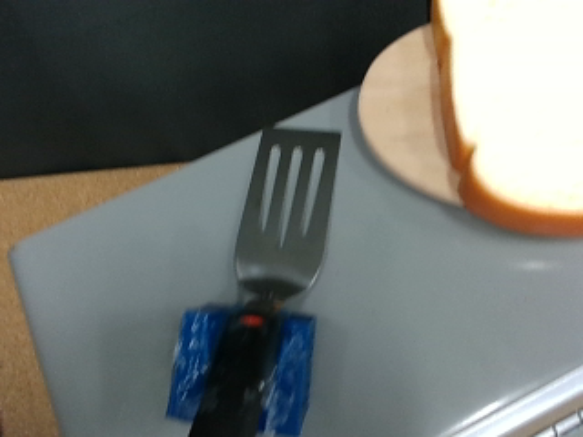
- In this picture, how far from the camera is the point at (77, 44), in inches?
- 16.9 inches
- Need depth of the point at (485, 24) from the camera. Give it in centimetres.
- 26.6 centimetres
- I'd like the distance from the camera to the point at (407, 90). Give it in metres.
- 0.280 metres
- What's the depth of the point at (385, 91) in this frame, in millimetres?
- 280 millimetres
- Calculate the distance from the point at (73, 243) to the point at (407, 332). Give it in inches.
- 6.6 inches
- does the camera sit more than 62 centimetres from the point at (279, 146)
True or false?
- false
